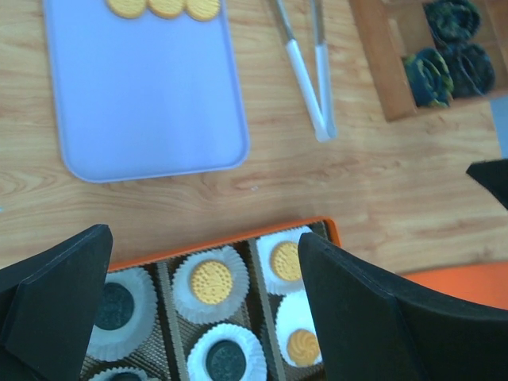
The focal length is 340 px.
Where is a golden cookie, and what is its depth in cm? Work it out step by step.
Position in the image: (210, 277)
Edge pixels: (201, 262), (221, 301)
Span in the image = sqrt((221 - 201)**2 + (301 - 262)**2) = 44 px
Actual span ~ 5.0 cm
Depth = focal length * actual span / span in the image = 340 * 5.0 / 44 = 38.6 cm
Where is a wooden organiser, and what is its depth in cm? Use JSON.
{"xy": [500, 35], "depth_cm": 60.3}
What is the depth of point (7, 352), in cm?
7.4
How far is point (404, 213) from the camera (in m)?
0.52
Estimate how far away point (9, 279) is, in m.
0.09
